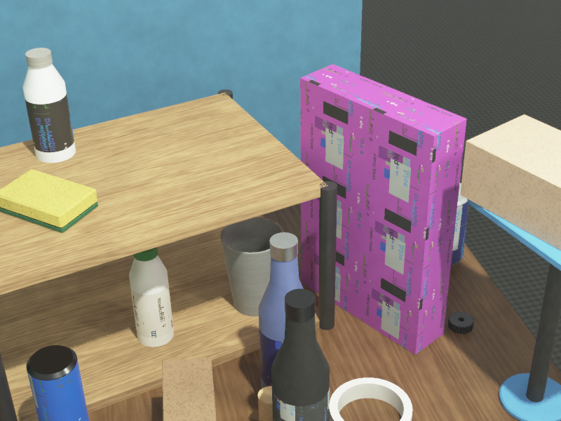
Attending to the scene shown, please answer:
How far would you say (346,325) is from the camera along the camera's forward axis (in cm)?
119.7

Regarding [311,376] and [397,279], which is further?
[397,279]

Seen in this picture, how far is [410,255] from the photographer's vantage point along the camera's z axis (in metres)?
1.078

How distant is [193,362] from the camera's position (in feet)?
3.297

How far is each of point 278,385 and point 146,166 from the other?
351mm

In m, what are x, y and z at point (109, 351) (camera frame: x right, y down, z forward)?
(-0.217, 0.178, 1.144)

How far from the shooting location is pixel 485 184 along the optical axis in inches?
37.16

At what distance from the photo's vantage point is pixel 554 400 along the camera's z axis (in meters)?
1.066

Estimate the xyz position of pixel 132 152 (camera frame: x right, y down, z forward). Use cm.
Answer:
(-18.8, -7.4, 115.4)

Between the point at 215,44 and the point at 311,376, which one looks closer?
the point at 311,376

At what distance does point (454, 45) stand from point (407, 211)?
101.05 inches

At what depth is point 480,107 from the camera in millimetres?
3042

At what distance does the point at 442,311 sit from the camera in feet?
3.776

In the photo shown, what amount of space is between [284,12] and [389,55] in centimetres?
182.7

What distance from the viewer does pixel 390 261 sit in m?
1.110

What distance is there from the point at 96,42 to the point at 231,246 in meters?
0.587

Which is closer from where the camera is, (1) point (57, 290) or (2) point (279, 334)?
(2) point (279, 334)
